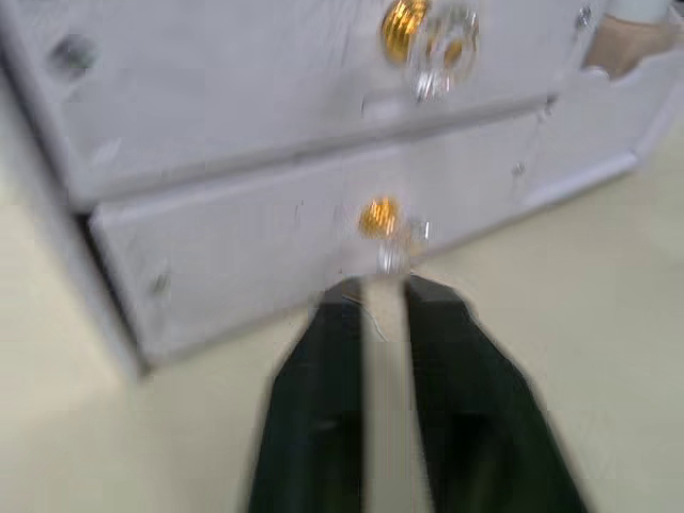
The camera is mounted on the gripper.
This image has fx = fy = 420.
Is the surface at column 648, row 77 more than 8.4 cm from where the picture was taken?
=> Yes.
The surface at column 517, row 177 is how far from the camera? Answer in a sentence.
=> Relative to the camera, the surface at column 517, row 177 sits at a depth of 17 cm.
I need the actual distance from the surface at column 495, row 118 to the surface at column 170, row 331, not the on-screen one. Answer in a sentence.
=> The distance from the surface at column 495, row 118 to the surface at column 170, row 331 is 12 cm.
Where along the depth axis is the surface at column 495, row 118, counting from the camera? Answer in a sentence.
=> The distance from the camera to the surface at column 495, row 118 is 13 cm.
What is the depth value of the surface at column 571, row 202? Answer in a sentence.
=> In this image, the depth of the surface at column 571, row 202 is roughly 22 cm.
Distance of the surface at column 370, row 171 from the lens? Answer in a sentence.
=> The distance from the camera to the surface at column 370, row 171 is 12 cm.
